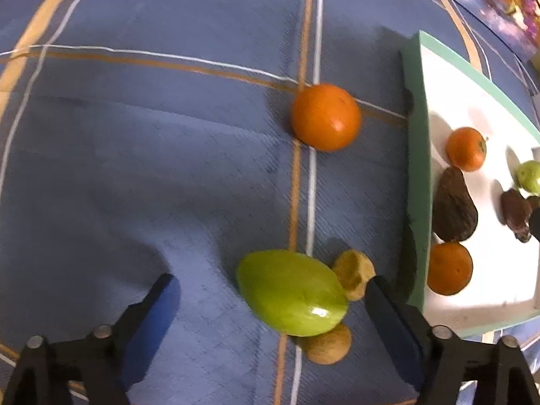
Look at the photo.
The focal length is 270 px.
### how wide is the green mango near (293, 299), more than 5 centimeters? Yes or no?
no

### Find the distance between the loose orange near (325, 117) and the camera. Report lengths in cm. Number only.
12.1

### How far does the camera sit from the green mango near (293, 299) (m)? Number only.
0.100

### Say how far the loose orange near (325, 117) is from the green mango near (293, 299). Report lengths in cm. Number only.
8.4

